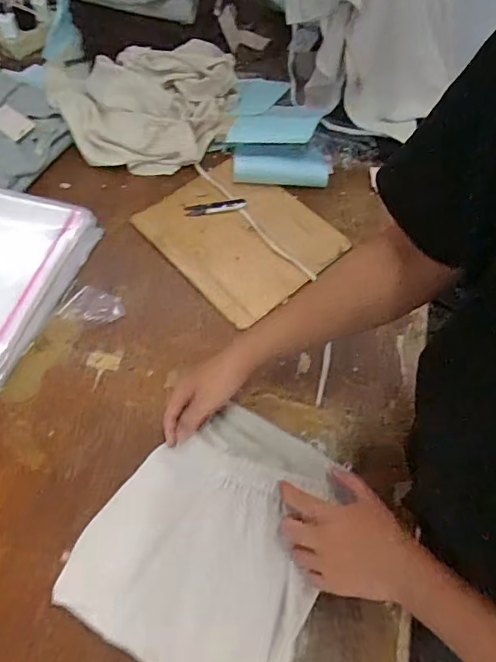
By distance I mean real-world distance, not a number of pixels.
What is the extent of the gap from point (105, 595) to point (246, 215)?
560 millimetres

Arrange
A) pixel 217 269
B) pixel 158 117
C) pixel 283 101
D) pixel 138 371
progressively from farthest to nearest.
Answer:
pixel 283 101 → pixel 158 117 → pixel 217 269 → pixel 138 371

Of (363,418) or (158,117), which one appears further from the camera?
(158,117)

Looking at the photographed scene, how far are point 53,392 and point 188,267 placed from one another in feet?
0.877

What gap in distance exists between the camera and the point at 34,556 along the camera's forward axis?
1.891 ft

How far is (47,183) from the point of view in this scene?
81.7 centimetres

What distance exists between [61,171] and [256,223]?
0.361 m

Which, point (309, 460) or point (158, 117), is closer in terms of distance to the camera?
point (309, 460)

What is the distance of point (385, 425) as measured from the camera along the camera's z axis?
648 millimetres

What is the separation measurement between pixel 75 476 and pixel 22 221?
392 mm

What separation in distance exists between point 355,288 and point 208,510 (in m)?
0.297

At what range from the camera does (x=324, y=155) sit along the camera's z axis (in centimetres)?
85.1

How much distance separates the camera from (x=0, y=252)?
2.355 feet

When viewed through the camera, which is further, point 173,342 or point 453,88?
point 173,342

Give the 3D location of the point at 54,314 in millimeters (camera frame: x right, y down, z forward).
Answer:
(-284, -26, 711)

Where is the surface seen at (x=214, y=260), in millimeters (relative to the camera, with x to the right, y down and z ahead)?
(-54, -114, 771)

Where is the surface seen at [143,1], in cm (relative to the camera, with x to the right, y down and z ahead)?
(-19.2, -60.6, 83.8)

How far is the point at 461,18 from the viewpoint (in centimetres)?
96.4

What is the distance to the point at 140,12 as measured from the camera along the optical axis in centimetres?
87.1

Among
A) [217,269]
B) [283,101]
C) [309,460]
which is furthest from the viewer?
[283,101]

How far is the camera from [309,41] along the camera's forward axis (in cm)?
101.8

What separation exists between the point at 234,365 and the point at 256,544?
0.649ft

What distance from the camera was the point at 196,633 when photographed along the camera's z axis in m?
0.532
